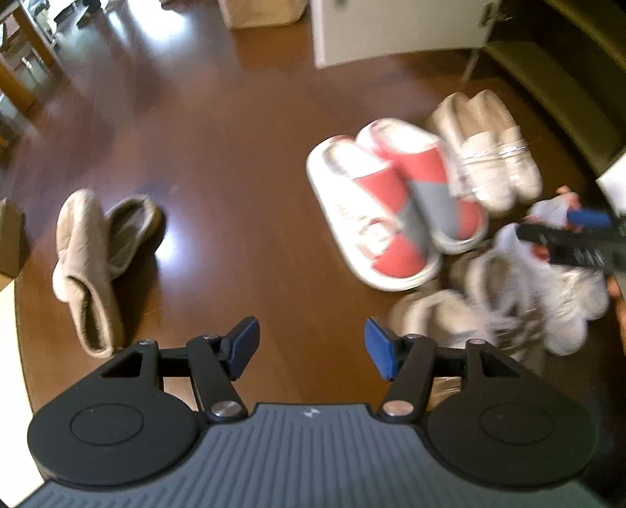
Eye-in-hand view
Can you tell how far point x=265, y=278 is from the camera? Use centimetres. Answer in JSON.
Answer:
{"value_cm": 41.0}
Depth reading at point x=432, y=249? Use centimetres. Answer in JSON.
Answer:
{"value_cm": 36.9}
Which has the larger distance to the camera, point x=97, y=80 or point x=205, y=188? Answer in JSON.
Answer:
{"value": "point x=97, y=80"}
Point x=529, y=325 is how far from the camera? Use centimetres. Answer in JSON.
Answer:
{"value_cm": 31.0}
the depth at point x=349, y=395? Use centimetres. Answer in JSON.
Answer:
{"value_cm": 35.5}
